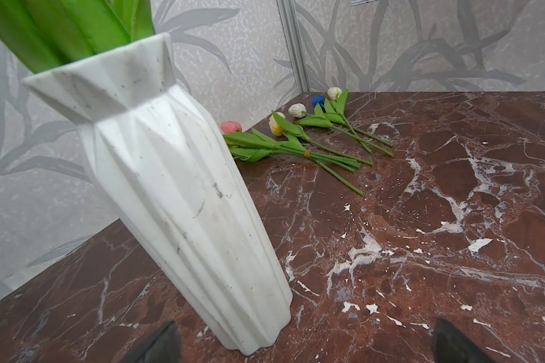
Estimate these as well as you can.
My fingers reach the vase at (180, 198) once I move 7 cm left, 1 cm up and 7 cm forward.
